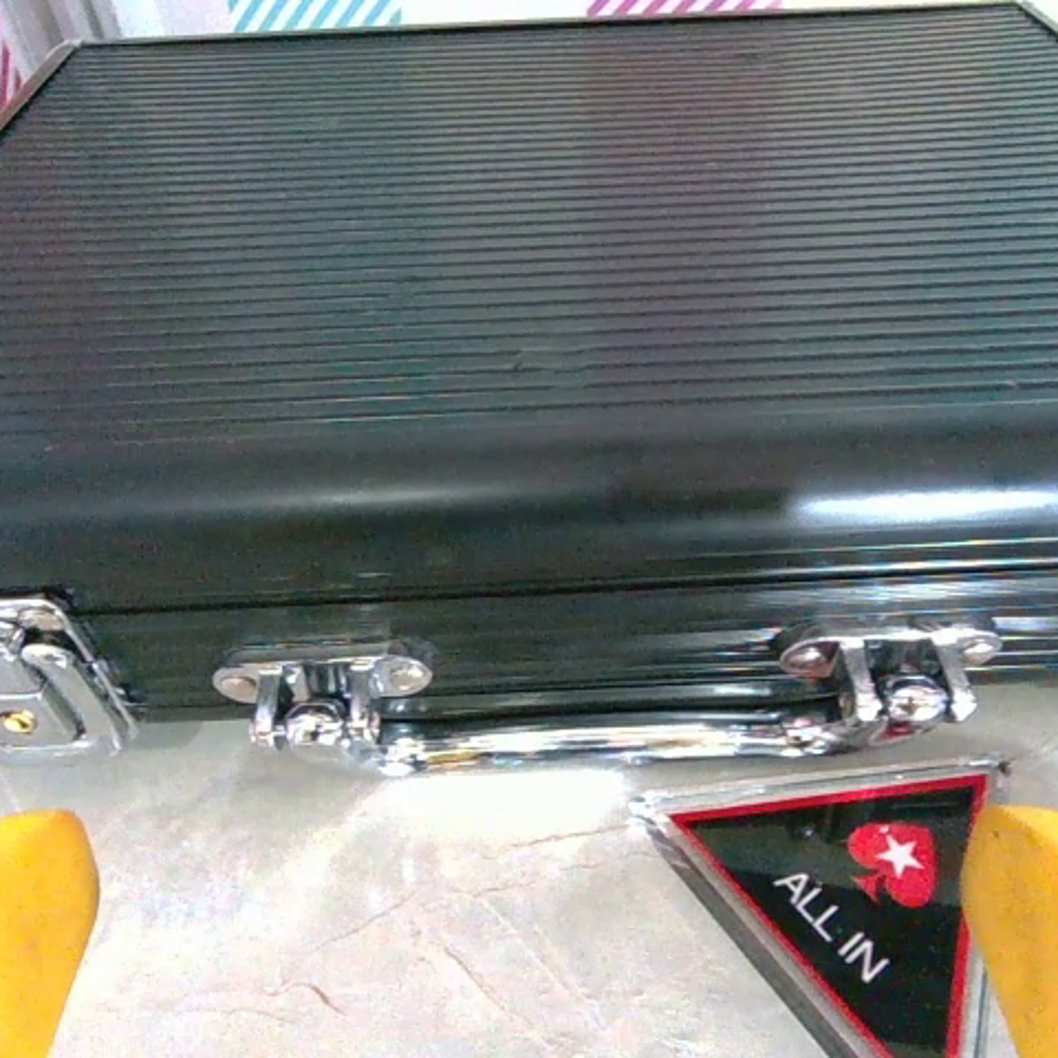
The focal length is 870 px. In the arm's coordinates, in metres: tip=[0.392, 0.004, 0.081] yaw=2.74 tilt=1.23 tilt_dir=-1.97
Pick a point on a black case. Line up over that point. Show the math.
Black case: at (532, 289)
Where the gripper would land: (528, 1026)
Offset right in the image ≈ 0.002 m
Offset up in the image ≈ 0.101 m
Image right, in the arm's axes = (cos(yaw), sin(yaw)) = (cos(2.74), sin(2.74)) = (-0.920, 0.391)
Image up, in the arm's axes = (-sin(yaw), cos(yaw)) = (-0.391, -0.920)
Move = offset right · image right + offset up · image up = 0.002 · (-0.920, 0.391) + 0.101 · (-0.391, -0.920) = (-0.041, -0.092) m
New position = tip + move = (0.392, 0.004) + (-0.041, -0.092) = (0.351, -0.088) m
Distance to move = √((-0.041)² + (-0.092)²) = 0.101 m
Lined up before moving (within 0.02 m)? 0.101 ≥ 0.02, so no
